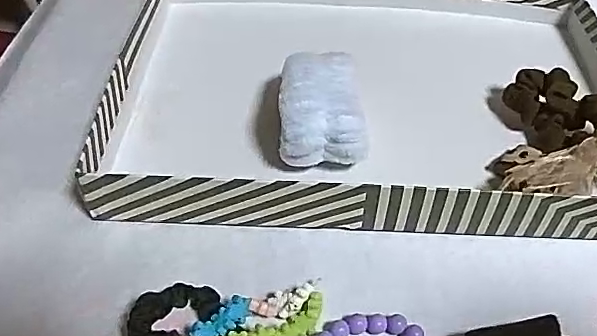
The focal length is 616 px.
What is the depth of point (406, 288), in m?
0.300
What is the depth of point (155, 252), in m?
0.312
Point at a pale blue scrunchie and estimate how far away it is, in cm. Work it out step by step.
Pixel: (320, 110)
Endpoints: (278, 110), (363, 110)
Size in pixels = 363 - 278 = 85 px
Actual size ≈ 4.6 cm
Depth = focal length · actual size / size in pixels = 616 · 4.6 / 85 = 33.3 cm
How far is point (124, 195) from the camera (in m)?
0.306
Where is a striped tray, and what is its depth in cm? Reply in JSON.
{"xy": [365, 207], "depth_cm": 30.4}
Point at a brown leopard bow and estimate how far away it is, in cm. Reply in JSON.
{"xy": [591, 149], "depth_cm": 31.0}
